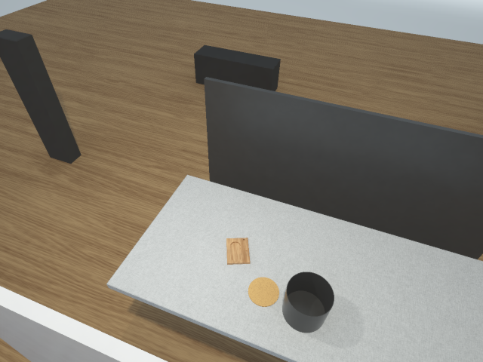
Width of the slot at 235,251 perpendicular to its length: 1.4 inches
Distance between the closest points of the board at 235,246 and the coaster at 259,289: 2.3 inches
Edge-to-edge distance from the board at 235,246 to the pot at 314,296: 6.3 inches
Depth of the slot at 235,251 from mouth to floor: 0.3 inches
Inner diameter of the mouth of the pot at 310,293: 5.1 inches
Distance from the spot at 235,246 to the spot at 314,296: 12.2 inches
